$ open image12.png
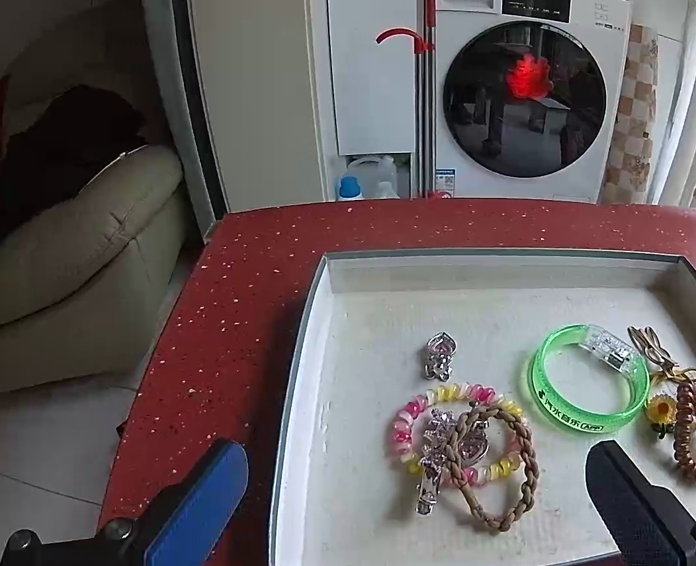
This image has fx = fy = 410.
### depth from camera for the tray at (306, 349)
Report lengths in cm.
Roughly 23.3 cm.

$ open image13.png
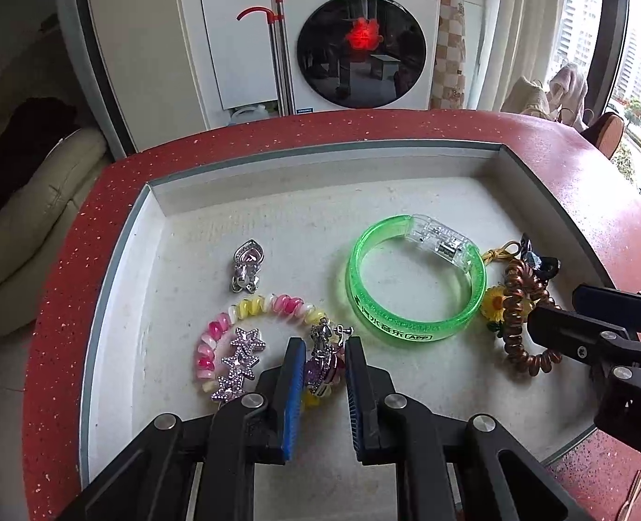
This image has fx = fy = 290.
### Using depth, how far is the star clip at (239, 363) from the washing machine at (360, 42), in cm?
Roughly 110.4 cm.

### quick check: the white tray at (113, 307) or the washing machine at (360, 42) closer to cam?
The white tray.

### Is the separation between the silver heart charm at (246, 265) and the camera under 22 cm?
Yes.

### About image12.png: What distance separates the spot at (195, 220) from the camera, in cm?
Roughly 111.9 cm.

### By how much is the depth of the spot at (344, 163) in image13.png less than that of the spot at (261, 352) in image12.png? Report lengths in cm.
7.7 cm.

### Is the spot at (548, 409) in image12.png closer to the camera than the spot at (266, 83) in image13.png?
Yes.

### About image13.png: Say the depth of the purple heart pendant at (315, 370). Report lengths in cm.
Roughly 11.8 cm.

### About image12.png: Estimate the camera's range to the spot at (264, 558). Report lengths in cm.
Roughly 16.3 cm.

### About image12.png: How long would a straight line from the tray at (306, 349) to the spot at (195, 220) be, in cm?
Roughly 100.6 cm.

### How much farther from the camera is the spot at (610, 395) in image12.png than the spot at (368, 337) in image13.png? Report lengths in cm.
6.5 cm.

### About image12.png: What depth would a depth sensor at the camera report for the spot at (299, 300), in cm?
Roughly 31.0 cm.

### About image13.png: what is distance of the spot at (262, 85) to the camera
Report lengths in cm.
Roughly 93.4 cm.

